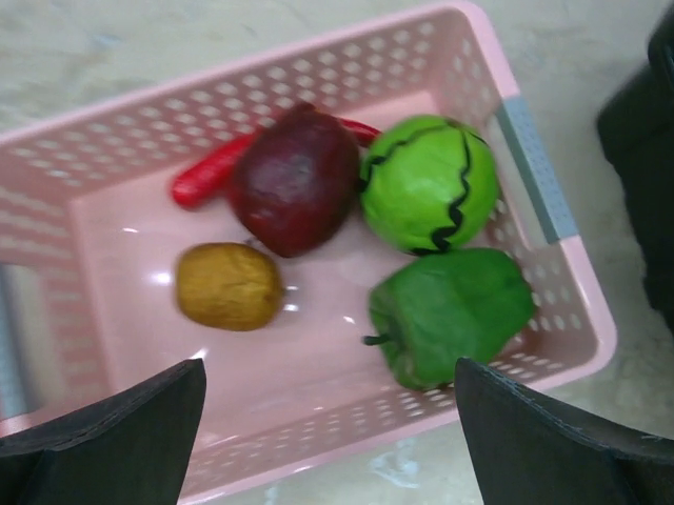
Need the closer of the spot at pixel 196,79 and the red chili located at 201,179 to the camera. The spot at pixel 196,79.
Need the closer of the basket located at 38,179 and the green pepper located at 449,310 to the camera. The green pepper.
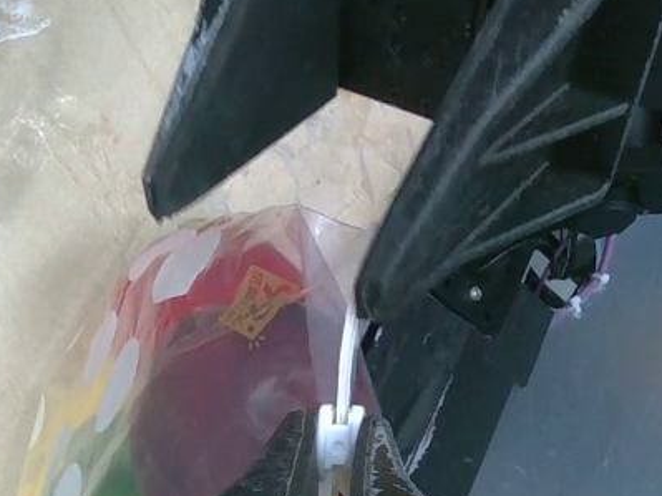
Need the closer of the spot at pixel 584,379 and the spot at pixel 88,150 to the camera. The spot at pixel 88,150.
Need the closer of the spot at pixel 148,103 and the spot at pixel 369,483 to the camera. The spot at pixel 369,483.
